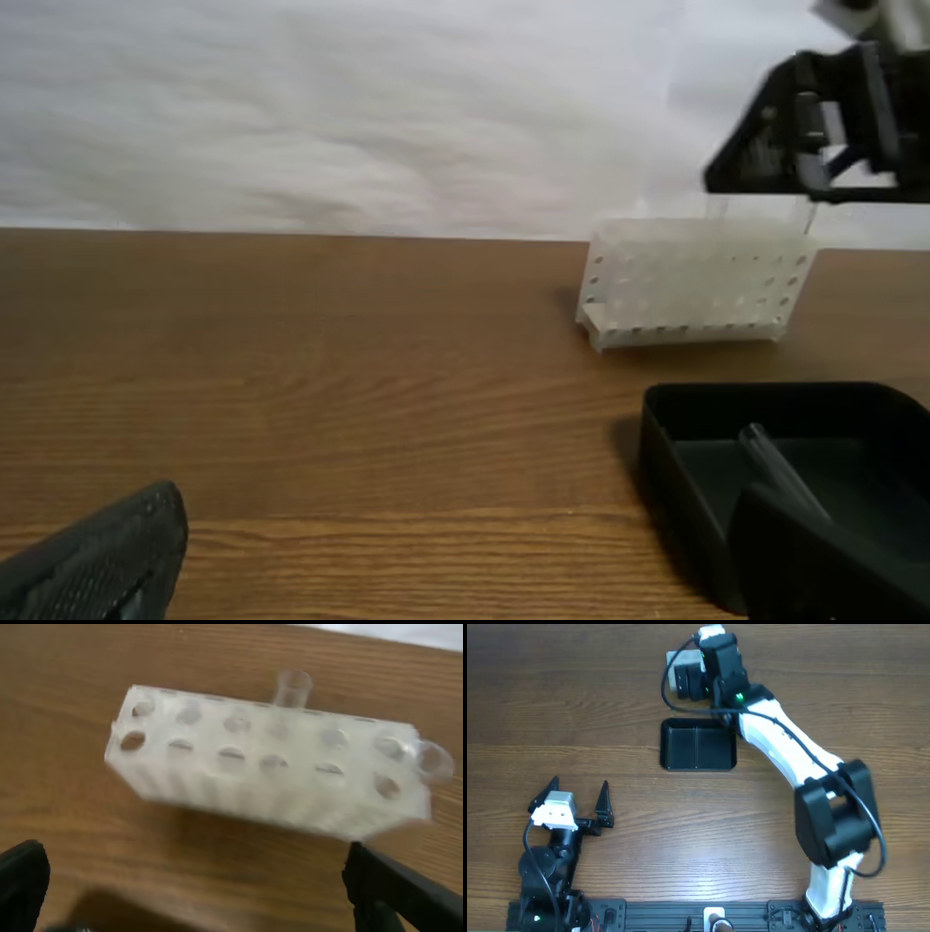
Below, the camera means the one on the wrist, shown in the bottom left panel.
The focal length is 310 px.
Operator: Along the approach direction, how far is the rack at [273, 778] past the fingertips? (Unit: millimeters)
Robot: Around 78 mm to go.
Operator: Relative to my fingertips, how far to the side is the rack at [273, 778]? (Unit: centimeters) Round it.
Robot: Should be 4 cm to the right.
